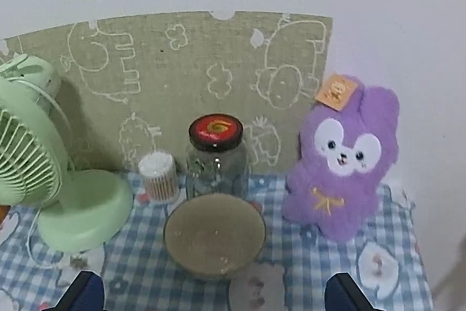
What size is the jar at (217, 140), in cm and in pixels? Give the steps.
Actual size ~ 10.8 cm
Edges: (217, 192), (218, 113)
Apparent size = sqrt((218 - 217)**2 + (192 - 113)**2) = 79 px
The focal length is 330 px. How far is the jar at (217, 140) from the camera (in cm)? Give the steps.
Distance = focal length * actual size / apparent size = 330 * 10.8 / 79 = 45.1 cm
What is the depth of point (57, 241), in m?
0.47
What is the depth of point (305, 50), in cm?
38.8
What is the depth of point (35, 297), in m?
0.41
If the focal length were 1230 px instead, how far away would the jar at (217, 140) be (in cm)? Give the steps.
Distance = focal length * actual size / apparent size = 1230 * 10.8 / 79 = 168.2 cm
